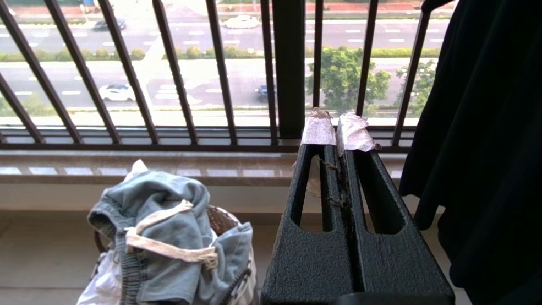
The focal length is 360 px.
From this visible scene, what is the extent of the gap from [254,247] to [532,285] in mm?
988

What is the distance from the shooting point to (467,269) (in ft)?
1.68

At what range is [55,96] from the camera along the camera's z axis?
1094 mm

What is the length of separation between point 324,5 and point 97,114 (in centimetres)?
79.4

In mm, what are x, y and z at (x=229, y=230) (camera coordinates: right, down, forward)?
(-99, 193, 908)

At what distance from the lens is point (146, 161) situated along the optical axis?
121.5 cm

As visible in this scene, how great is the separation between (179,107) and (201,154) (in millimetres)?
178

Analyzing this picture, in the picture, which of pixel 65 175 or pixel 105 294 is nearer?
pixel 105 294

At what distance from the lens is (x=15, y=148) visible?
1.26 metres

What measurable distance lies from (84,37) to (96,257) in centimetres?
75.3

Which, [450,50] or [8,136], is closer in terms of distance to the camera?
[450,50]

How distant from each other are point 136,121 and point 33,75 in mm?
299

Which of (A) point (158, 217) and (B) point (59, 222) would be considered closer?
(A) point (158, 217)

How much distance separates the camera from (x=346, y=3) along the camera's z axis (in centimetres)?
82.4

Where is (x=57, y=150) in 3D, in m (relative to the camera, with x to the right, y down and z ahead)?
(-0.709, -0.009, 1.257)

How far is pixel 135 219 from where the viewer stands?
85.3cm

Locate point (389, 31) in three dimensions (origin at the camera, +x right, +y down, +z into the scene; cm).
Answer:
(30.1, -30.6, 86.1)

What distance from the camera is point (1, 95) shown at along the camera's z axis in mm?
1142

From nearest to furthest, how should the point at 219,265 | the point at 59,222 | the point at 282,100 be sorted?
the point at 219,265
the point at 282,100
the point at 59,222

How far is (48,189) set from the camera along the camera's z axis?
1.28 m

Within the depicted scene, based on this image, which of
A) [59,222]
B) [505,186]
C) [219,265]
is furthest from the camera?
[59,222]

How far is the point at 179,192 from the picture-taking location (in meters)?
0.89

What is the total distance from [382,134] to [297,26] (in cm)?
46.0
